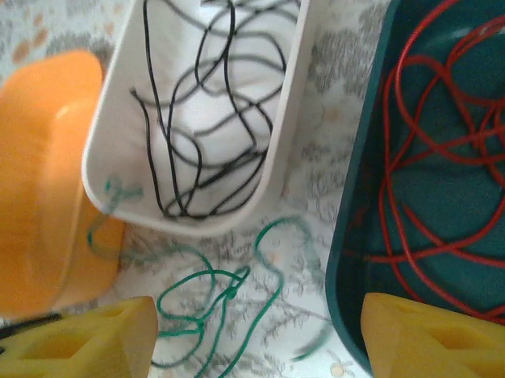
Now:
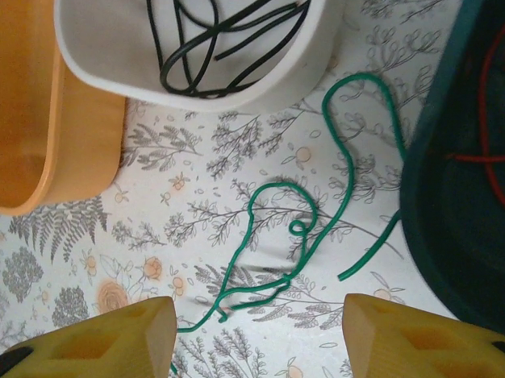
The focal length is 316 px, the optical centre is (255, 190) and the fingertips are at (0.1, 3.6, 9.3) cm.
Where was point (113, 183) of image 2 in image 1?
[112, 286]
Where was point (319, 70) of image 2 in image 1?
[276, 197]
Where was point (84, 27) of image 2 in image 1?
[101, 168]
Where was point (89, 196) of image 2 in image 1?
[90, 298]
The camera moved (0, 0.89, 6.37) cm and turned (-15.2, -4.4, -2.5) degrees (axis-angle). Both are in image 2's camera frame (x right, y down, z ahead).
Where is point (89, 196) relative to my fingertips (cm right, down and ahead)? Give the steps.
In image 1: (90, 298)
Lens distortion: small
With the camera's turn undone = (90, 298) rotated by (15.2, 4.4, 2.5) degrees = (124, 202)
Parallax in x = 124 − 89 = 35 px
Pixels from centre = 124 − 255 = -131 px
Depth = (focal length × move right − pixels from centre × move ahead) ÷ parallax = (316 × 0 − (-131) × 6.37) ÷ 35 = (0 − (-834.47)) ÷ 35 = 834.47 ÷ 35 = 23.8 cm
Right of the camera = (x − centre x) × depth ÷ focal length = (89 − 255) × 23.8 ÷ 316 = -12.5 cm
Down from the camera = (y − centre y) × depth ÷ focal length = (196 − 190) × 23.8 ÷ 316 = 0.5 cm
Offset = (right, down, depth) − fingertips = (-12.5, 0.5, 23.8) − (0.1, 3.6, 9.3) = (-12.6, -3.1, 14.5) cm
Between the fingers? no
